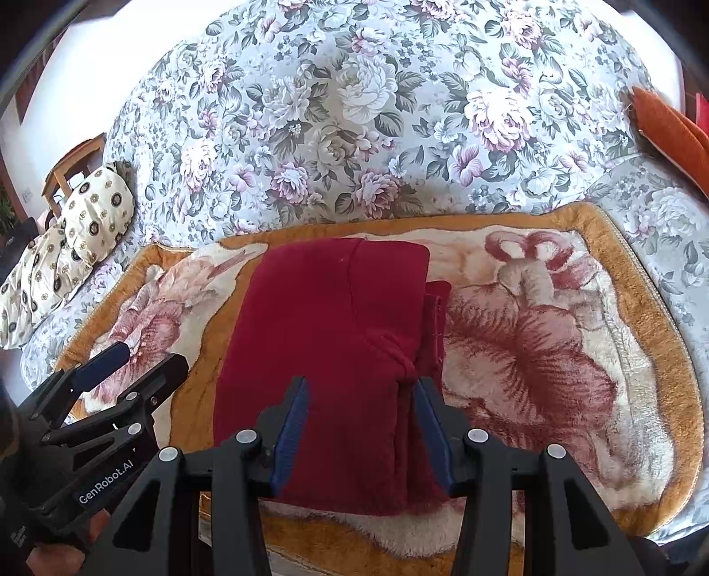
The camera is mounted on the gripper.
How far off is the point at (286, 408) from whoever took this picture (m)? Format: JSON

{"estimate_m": 0.092}

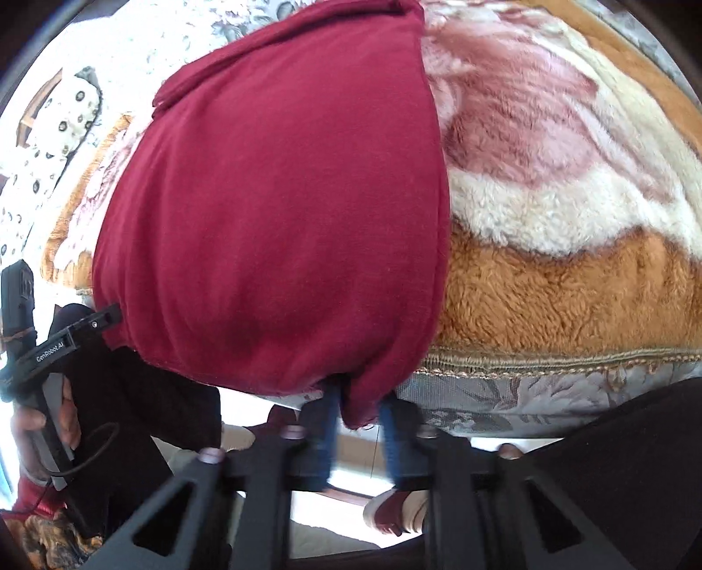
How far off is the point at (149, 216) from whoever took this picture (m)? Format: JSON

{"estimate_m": 0.129}

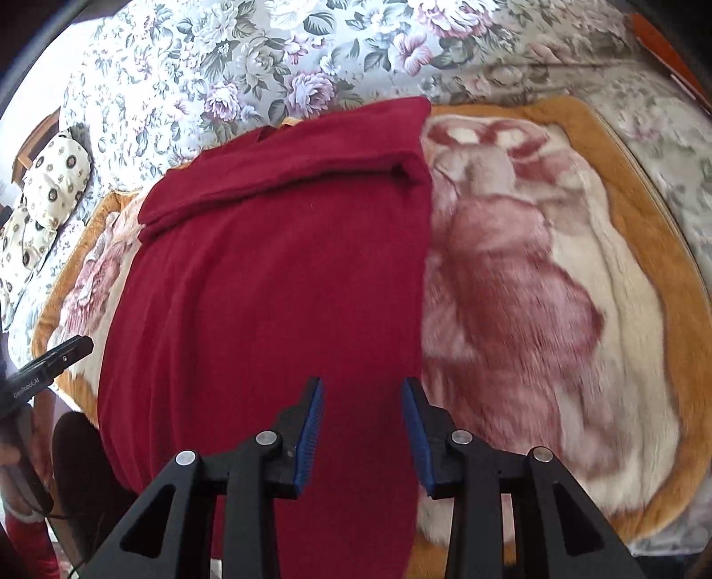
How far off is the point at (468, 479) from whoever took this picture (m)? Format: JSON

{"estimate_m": 0.054}

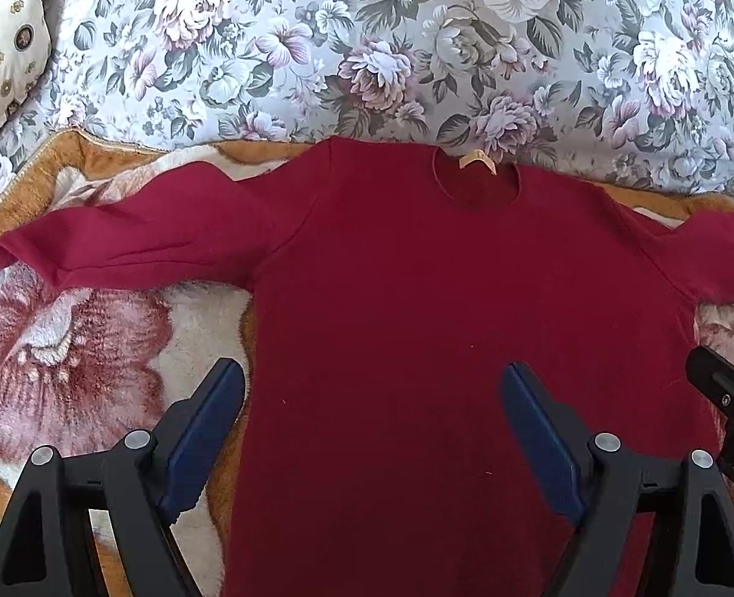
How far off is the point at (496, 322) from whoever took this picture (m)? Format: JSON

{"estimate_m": 0.239}

